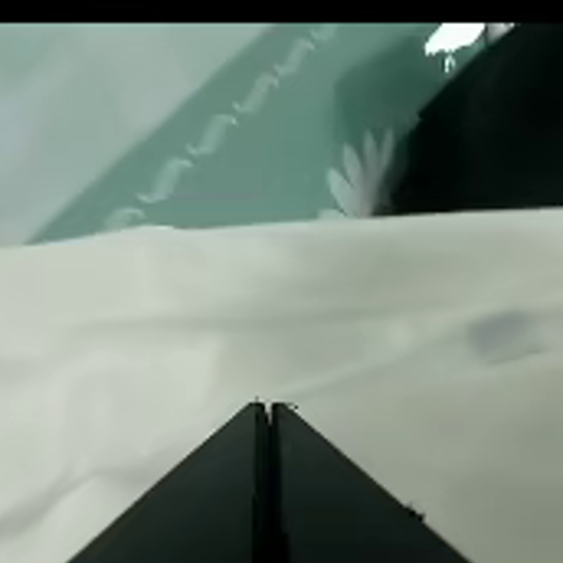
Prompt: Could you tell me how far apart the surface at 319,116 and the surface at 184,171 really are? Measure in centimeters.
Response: Roughly 9.3 cm

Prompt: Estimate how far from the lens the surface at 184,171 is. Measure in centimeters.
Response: Roughly 31.9 cm

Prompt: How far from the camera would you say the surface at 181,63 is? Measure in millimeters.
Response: Roughly 311 mm

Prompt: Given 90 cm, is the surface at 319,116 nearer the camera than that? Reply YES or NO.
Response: YES

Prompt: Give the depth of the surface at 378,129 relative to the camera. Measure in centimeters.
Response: Roughly 42.2 cm

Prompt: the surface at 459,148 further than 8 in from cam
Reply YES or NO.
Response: YES

